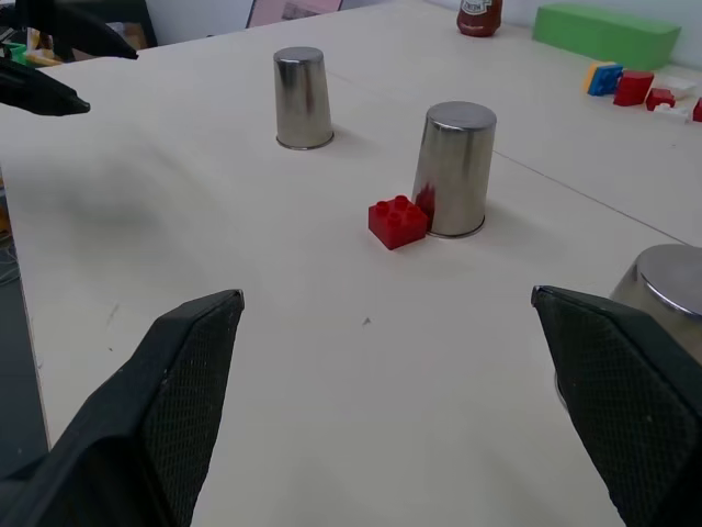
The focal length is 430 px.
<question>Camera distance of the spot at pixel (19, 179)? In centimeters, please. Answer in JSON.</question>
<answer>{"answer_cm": 37.0}</answer>
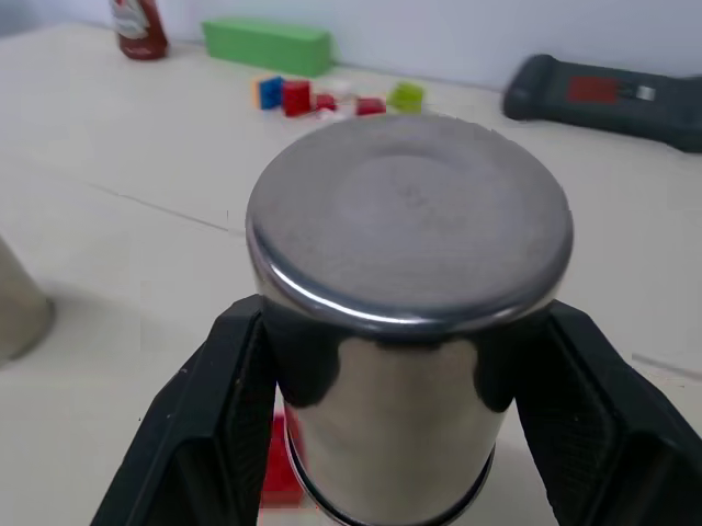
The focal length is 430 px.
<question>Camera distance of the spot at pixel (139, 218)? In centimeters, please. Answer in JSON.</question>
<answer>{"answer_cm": 32.1}</answer>
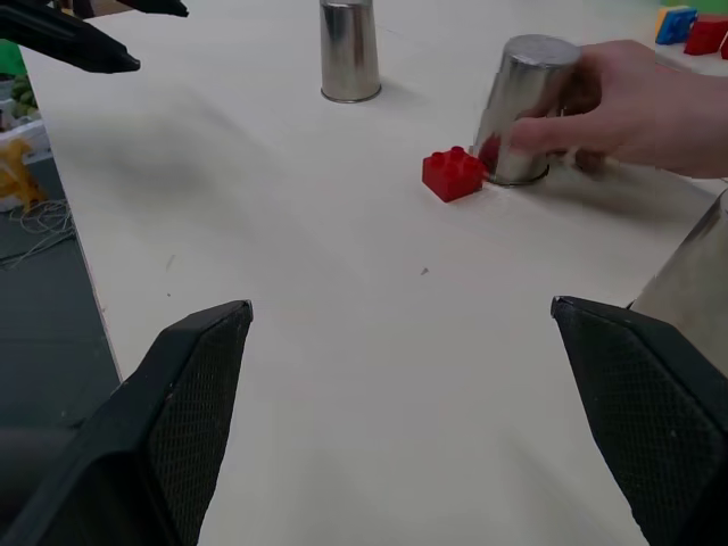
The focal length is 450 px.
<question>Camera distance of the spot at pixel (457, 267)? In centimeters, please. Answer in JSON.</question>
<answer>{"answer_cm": 25.8}</answer>
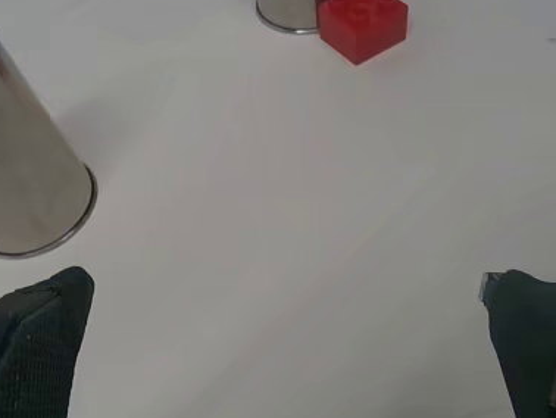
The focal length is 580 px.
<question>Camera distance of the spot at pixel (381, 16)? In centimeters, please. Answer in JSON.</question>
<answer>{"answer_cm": 28.2}</answer>
